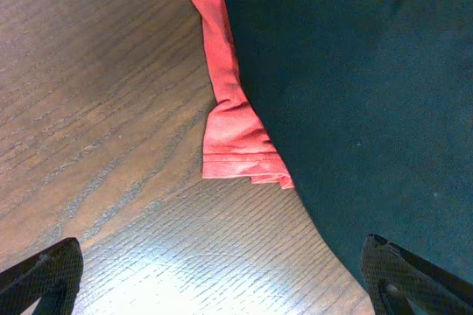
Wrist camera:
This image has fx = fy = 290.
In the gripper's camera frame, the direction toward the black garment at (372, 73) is up.
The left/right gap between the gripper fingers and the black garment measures 5.1 inches to the right.
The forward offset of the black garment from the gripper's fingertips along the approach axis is 6.9 inches.
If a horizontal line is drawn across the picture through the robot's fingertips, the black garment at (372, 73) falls above it.
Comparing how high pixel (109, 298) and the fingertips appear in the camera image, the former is lower.
